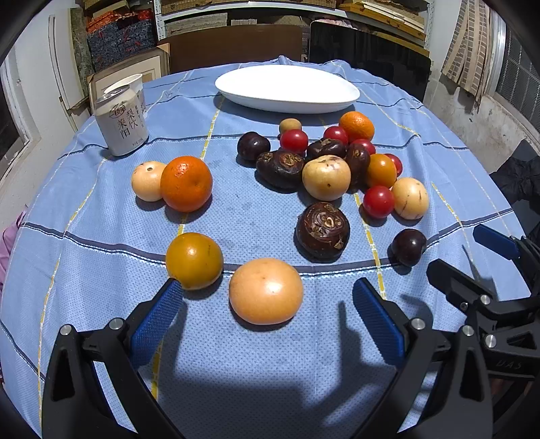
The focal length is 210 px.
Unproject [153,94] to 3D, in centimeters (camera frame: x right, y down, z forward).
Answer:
(-27.9, -31.5, 38.0)

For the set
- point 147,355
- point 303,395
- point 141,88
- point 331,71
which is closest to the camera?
point 147,355

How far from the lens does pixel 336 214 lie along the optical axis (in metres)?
0.146

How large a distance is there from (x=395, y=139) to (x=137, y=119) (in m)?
0.374

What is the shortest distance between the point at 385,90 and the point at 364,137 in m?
0.379

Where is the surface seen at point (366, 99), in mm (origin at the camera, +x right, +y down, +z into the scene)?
(218, -269, 358)

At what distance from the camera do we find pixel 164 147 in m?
0.233

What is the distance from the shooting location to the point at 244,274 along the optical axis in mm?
114

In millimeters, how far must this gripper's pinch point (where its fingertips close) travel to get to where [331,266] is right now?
50

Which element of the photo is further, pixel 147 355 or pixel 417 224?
pixel 417 224

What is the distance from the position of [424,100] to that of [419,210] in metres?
1.773

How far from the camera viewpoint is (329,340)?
0.113 metres

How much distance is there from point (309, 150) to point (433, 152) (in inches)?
9.47

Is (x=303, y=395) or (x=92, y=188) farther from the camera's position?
(x=92, y=188)

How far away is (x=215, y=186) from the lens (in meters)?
0.191

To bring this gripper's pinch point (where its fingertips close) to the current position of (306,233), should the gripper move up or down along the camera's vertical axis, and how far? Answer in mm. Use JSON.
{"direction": "up", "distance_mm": 28}

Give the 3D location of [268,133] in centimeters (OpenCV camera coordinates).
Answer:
(0.2, -11.2, 24.3)

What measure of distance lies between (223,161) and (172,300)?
156 mm

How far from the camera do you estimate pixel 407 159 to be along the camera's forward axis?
0.742 ft

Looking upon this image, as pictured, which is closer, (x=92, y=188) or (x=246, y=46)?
(x=92, y=188)

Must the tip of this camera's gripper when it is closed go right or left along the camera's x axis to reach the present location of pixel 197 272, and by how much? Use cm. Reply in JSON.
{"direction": "left", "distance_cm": 4.0}

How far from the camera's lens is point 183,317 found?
121mm

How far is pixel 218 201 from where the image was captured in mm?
181

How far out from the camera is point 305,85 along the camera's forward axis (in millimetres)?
360

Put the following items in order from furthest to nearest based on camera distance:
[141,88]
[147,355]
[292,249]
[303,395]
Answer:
[141,88], [292,249], [303,395], [147,355]

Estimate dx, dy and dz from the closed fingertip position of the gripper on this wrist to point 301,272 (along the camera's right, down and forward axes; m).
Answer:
(0.024, 0.001, 0.012)

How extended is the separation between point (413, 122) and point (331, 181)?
282 millimetres
